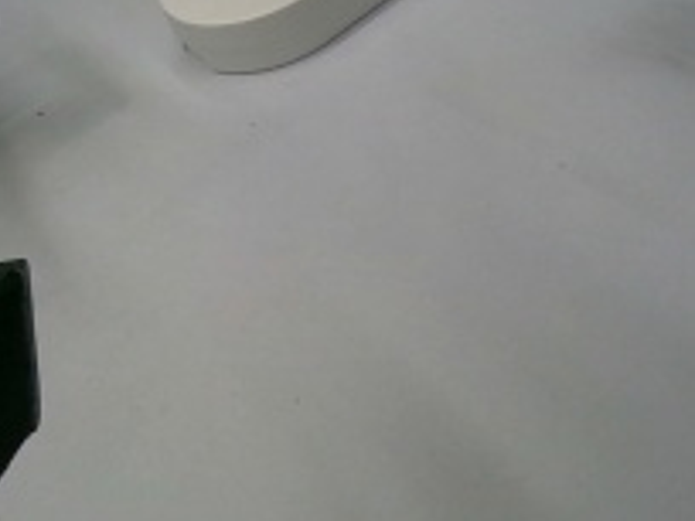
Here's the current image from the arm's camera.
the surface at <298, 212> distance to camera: 11.4in.
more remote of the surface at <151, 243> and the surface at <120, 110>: The surface at <120, 110>.
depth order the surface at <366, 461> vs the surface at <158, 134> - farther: The surface at <158, 134>.
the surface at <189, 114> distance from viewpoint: 13.6in.
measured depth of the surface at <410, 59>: 12.8in.
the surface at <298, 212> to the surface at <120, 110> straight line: 5.1in.
